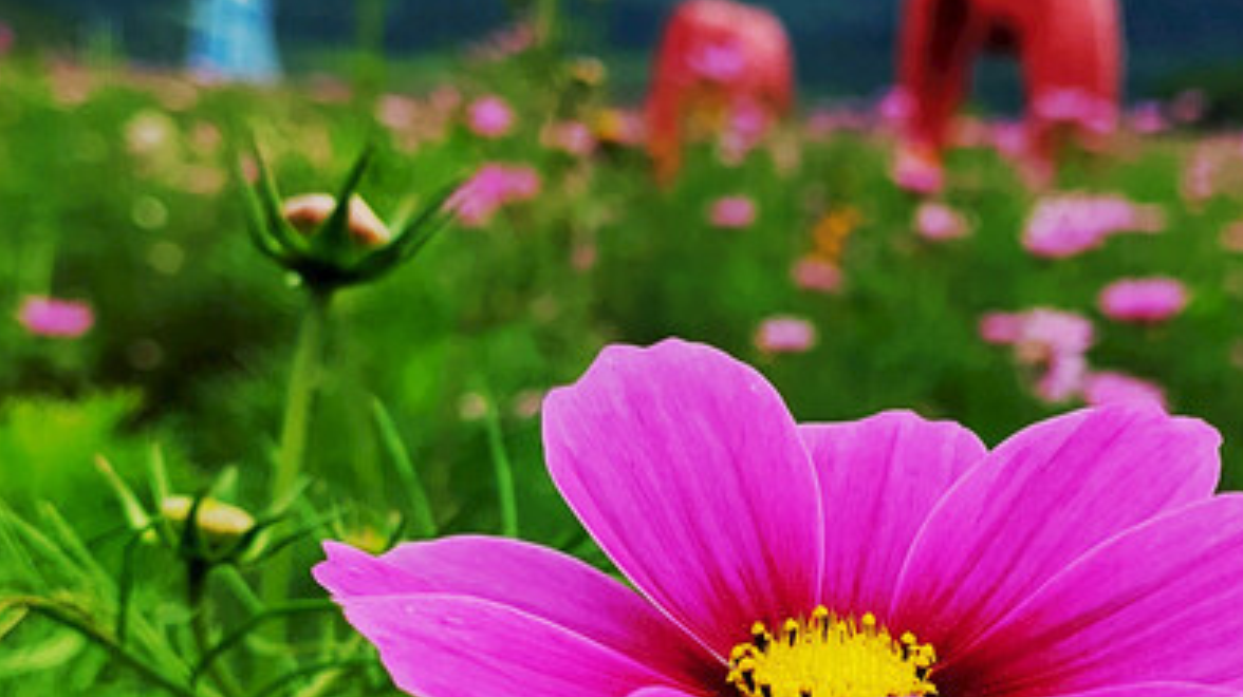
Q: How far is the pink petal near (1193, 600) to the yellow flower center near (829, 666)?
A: 2.6 centimeters
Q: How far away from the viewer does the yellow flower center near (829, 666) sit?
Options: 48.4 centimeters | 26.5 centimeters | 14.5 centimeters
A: 14.5 centimeters
